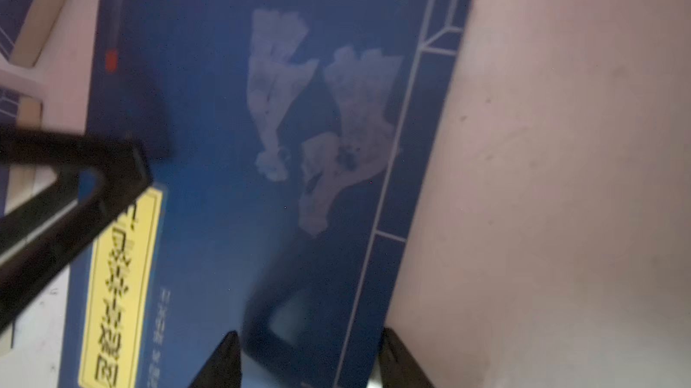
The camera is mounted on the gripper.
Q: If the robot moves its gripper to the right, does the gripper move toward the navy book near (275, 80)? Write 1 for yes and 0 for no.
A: 0
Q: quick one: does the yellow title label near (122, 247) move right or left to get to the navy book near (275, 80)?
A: right
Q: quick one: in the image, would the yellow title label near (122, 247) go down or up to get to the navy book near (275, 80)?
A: up
